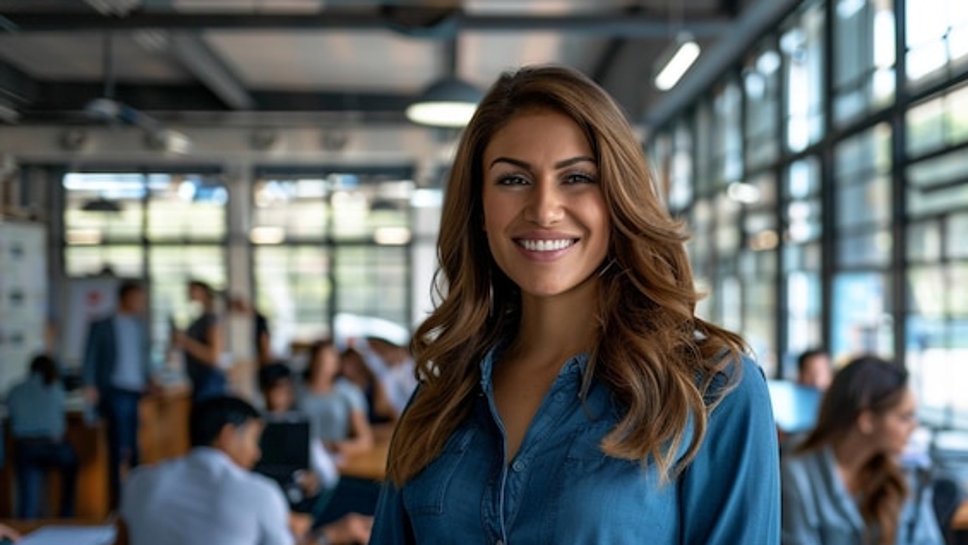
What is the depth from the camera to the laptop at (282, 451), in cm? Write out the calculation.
Edges: (287, 416), (287, 495)
Physical size across the view ≈ 35.3 cm
Apparent size = 495 − 416 = 79 px
Focal length ≈ 1100 px
Distance from the camera = focal length × physical size ÷ apparent size = 1100 × 35.3 ÷ 79 = 491.5 cm
